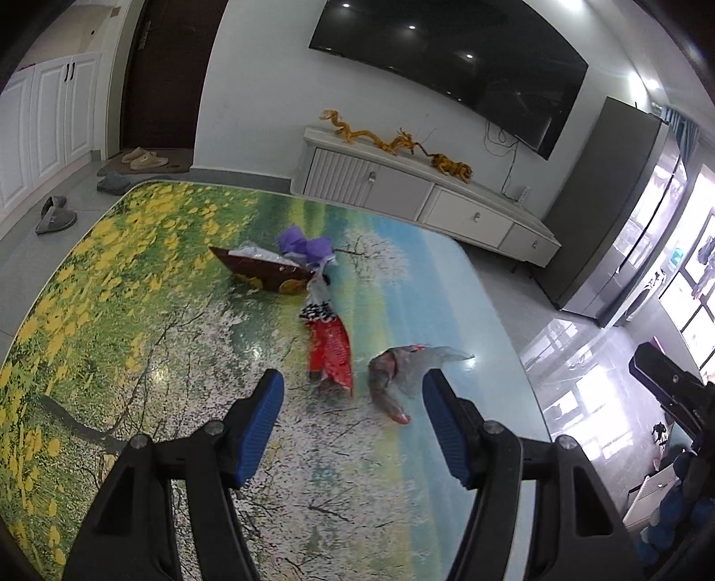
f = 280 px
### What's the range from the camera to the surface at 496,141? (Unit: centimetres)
Approximately 130.0 cm

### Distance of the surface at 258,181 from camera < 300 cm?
Yes

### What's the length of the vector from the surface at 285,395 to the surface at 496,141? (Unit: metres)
Approximately 1.782 m

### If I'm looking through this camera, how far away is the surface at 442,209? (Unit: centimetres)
Approximately 131.2 cm

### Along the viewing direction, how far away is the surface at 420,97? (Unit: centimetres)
Approximately 109.8 cm

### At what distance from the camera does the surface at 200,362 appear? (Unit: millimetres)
Approximately 185 mm

